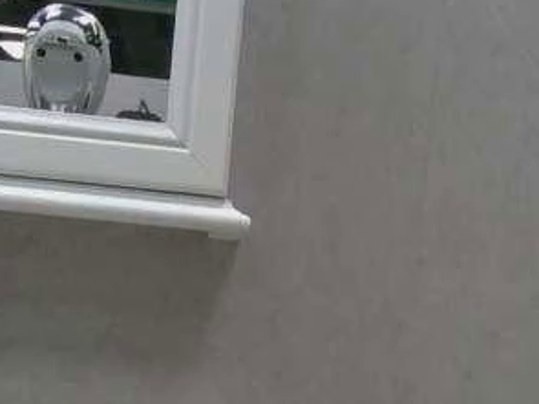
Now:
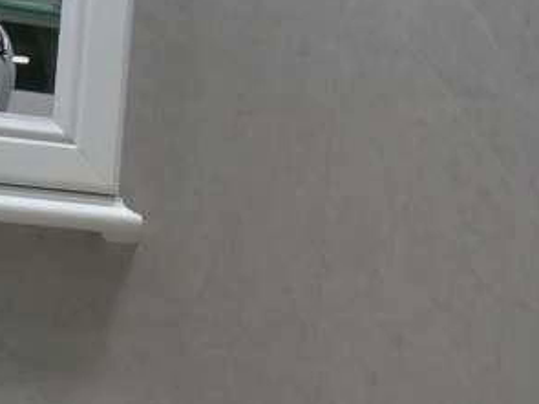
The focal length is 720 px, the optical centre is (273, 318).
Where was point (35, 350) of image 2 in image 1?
[141, 340]
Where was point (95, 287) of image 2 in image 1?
[199, 282]
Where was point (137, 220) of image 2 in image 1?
[245, 220]
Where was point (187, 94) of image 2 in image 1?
[289, 93]
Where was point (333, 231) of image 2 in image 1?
[430, 228]
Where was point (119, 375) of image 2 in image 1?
[220, 366]
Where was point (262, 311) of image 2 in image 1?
[358, 307]
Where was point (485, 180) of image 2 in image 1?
out of view
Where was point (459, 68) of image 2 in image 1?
out of view
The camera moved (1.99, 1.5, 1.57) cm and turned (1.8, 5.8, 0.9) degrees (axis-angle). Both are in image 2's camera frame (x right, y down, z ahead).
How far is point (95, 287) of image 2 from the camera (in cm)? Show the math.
Match in image 1: (199, 282)
Lens distortion: small
With the camera's turn undone = (199, 282) rotated by (-1.8, -5.8, -0.9) degrees = (124, 306)
Shift in x = 124 − 95 = 29 px
Pixels from centre = 124 − 273 = -149 px
Depth = (focal length × move right − pixels from centre × move ahead) / shift = (720 × 1.99 − (-149) × 1.57) / 29 = (1432.8 − (-233.93)) / 29 = 1666.73 / 29 = 57.5 cm
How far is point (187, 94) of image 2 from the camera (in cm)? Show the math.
Match in image 1: (289, 93)
Lens distortion: small
With the camera's turn undone = (289, 93) rotated by (-1.8, -5.8, -0.9) degrees = (213, 117)
Shift in x = 213 − 187 = 26 px
Pixels from centre = 213 − 273 = -60 px
Depth = (focal length × move right − pixels from centre × move ahead) / shift = (720 × 1.99 − (-60) × 1.57) / 26 = (1432.8 − (-94.2)) / 26 = 1527 / 26 = 58.7 cm
